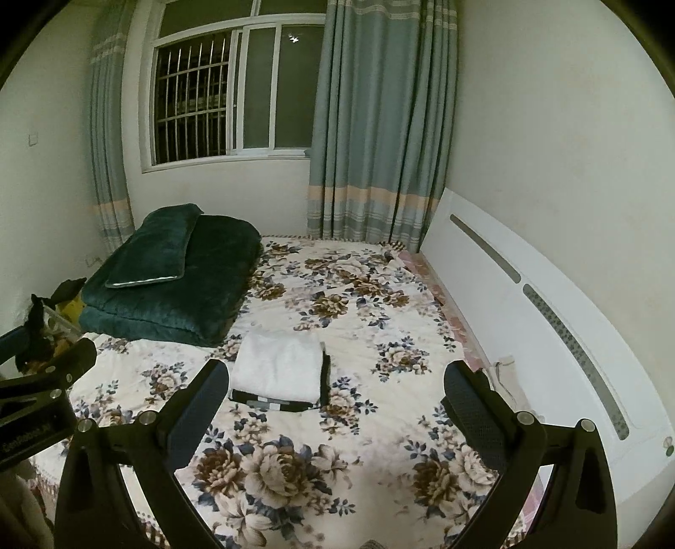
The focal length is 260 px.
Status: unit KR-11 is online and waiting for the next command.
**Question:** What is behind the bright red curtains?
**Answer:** The curtains are blue-green, not red; a window is there.

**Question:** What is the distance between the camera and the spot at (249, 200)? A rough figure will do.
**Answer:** 169 cm.

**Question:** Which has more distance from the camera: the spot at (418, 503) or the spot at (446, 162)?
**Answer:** The spot at (446, 162).

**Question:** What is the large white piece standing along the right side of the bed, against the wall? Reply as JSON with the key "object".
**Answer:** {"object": "headboard"}

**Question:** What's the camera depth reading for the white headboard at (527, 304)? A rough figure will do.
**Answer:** 79 cm.

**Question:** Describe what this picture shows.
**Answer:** A bed with a floral sheet stands in a room with a window and curtains, with folded bedding on it and black gripper parts in the foreground.

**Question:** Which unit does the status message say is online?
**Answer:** KR-11

